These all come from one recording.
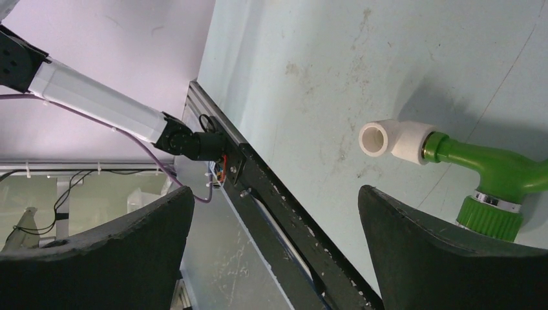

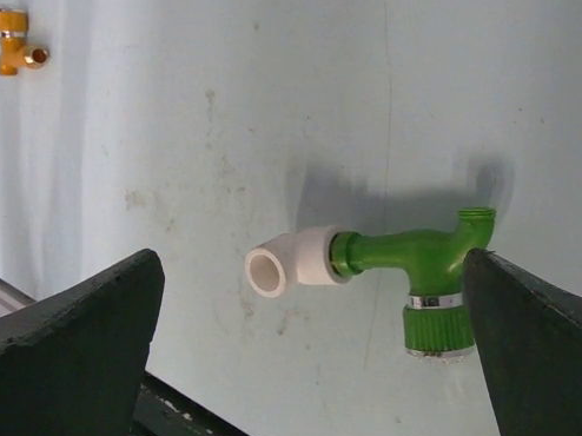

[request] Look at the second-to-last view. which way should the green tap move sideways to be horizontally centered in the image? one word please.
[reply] left
